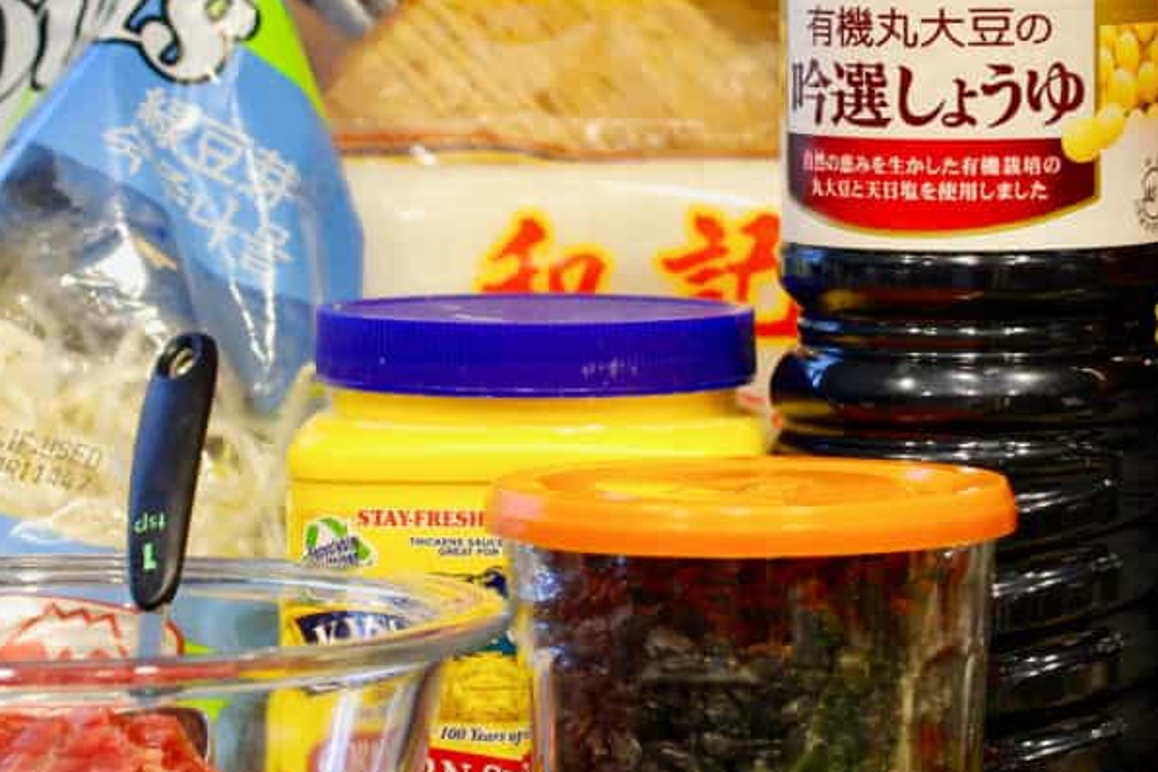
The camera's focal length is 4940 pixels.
Prompt: Checking: how far is the orange plastic lid at x=751, y=509 from the spot at pixel x=579, y=757 in centimeters? Digits only.
Response: 6.1

Prompt: I want to know how far the yellow plastic container at x=437, y=495 is from the camera. Report lengths in centimeters. Digits only.
Response: 95.5

Prompt: Depth estimate for the orange plastic lid at x=751, y=509, please. Report lengths in centimeters. Digits only.
Response: 89.4

